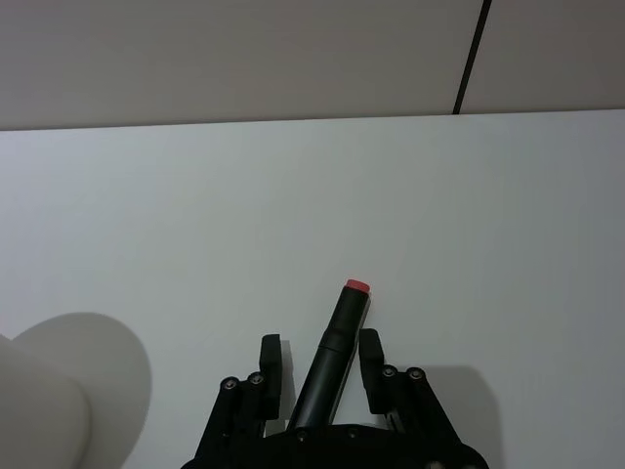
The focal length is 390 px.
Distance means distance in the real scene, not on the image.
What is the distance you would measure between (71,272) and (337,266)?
166mm

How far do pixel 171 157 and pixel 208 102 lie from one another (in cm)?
5.0

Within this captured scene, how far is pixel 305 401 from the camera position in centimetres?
16.9

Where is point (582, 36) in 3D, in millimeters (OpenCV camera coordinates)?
(164, -120, 230)

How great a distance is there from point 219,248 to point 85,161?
13.2 cm

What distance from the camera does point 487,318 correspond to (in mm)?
210

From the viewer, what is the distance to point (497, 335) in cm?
20.4

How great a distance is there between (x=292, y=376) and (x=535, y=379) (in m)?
0.121

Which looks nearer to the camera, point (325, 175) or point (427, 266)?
point (427, 266)

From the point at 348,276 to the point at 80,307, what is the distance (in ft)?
0.524

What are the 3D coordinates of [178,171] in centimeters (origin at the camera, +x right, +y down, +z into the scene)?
(-9.4, -4.5, 27.3)

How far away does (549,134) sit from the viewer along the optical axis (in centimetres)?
26.8

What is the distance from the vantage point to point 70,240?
25.5 cm

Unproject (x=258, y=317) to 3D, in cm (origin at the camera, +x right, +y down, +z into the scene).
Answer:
(-2.9, 4.6, 21.5)

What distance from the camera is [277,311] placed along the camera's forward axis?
21.7cm

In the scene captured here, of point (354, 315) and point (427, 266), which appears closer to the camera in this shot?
point (354, 315)

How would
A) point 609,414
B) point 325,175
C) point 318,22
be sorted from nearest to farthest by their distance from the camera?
point 609,414 < point 318,22 < point 325,175

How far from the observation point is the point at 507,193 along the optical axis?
0.252 metres

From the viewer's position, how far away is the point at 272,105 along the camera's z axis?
0.284 m

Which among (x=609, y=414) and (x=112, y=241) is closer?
(x=609, y=414)

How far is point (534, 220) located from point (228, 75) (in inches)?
8.81

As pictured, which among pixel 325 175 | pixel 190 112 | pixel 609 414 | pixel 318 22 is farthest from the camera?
pixel 190 112

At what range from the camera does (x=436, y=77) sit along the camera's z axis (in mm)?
259
